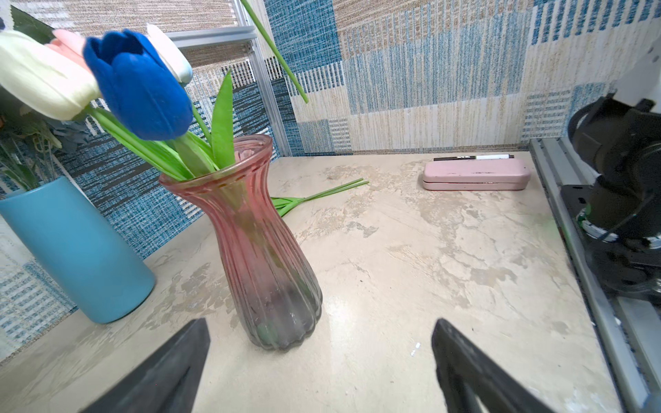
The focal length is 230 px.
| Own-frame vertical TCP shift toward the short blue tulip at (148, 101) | Up |
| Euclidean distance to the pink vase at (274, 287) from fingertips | 153 mm |
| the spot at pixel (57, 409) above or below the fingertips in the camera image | Below |
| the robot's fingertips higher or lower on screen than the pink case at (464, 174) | Lower |
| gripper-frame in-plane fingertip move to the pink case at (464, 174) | Right by 283 mm; down by 67 mm |
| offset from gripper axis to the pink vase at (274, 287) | Left by 42 mm; down by 94 mm |
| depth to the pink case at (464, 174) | 434 mm |
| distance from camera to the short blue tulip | 103 mm |
